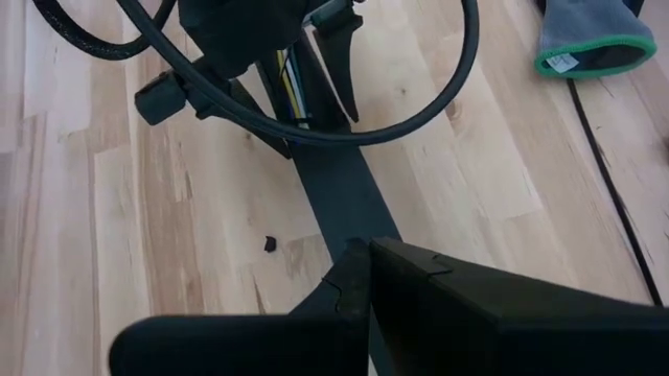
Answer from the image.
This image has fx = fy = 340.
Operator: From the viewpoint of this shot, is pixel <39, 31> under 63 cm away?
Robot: yep
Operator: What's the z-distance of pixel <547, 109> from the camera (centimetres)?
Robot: 28.8 cm, roughly.
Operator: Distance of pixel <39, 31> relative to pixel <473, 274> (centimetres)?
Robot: It comes to 57.5 cm.
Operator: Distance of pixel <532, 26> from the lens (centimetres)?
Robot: About 31.0 cm from the camera.
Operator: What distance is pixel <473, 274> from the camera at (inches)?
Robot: 2.5 in, roughly.
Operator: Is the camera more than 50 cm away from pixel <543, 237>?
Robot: nope
